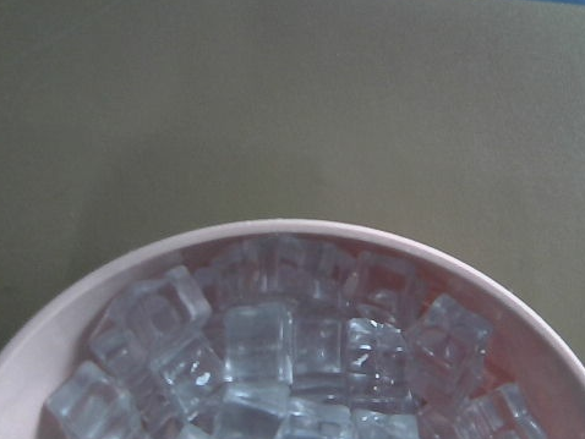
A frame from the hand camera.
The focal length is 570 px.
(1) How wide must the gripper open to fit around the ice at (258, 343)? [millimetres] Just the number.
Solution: 23
